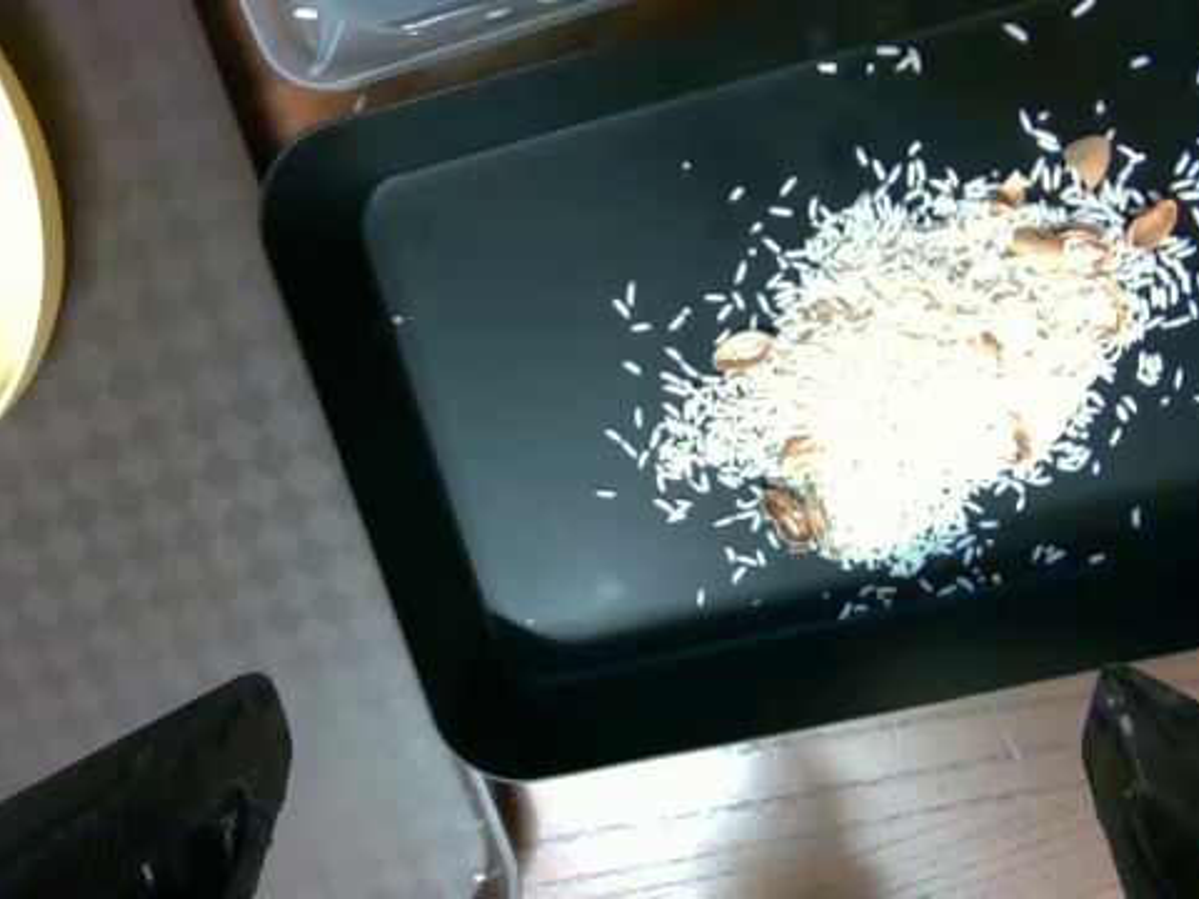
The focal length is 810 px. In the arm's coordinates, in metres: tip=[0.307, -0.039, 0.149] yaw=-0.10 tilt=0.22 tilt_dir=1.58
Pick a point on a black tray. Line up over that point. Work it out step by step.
Black tray: at (473, 211)
Spot straight below the gripper: (685, 453)
Offset right in the picture ≈ -0.063 m
Offset up in the picture ≈ 0.072 m
Picture right, in the arm's axes = (cos(yaw), sin(yaw)) = (cos(-0.10), sin(-0.10)) = (0.995, -0.100)
Picture up, in the arm's axes = (-sin(yaw), cos(yaw)) = (0.100, 0.995)
Move = offset right × picture right + offset up × picture up = -0.063 × (0.995, -0.100) + 0.072 × (0.100, 0.995) = (-0.055, 0.078) m
Target = tip + move = (0.307, -0.039) + (-0.055, 0.078) = (0.252, 0.039) m
Length of the move = √((-0.055)² + 0.078²) = 0.095 m
Lined up before the move (within 0.02 m)? 0.095 ≥ 0.02, so no
